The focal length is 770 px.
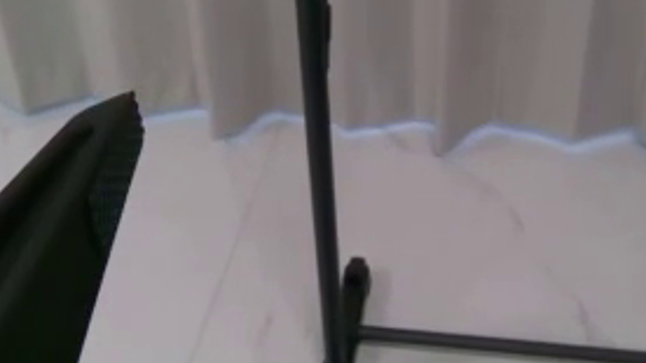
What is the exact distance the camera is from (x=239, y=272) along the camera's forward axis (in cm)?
115.2

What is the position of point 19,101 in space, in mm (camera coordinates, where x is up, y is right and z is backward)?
(154, -578, -1488)

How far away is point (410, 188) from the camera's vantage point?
1295 mm

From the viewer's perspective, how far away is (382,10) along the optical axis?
1.298 metres

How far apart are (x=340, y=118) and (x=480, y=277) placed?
42.6 cm

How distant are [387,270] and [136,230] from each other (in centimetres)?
40.3

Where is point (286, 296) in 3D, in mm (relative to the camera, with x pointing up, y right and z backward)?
(-165, -48, -1112)

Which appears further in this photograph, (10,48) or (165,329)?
(10,48)

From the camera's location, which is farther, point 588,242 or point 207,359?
point 588,242

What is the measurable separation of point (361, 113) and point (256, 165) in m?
0.218

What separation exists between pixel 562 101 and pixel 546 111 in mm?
37

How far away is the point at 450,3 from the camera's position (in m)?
1.230

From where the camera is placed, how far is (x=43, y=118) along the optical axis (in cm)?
148.8

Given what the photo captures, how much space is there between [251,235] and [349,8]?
41.3 cm

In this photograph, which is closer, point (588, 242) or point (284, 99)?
point (588, 242)

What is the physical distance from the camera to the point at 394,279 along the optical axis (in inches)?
44.56

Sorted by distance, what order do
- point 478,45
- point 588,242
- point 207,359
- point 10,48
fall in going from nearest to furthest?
point 207,359 < point 588,242 < point 478,45 < point 10,48

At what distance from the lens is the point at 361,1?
1.291 meters

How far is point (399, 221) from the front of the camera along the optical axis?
1.233m

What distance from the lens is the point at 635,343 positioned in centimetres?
101.8

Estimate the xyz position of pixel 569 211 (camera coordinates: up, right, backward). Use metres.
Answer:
(-0.050, 0.409, -1.228)

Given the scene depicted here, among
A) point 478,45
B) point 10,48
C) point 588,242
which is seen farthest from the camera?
point 10,48

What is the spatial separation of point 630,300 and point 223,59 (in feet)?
2.586
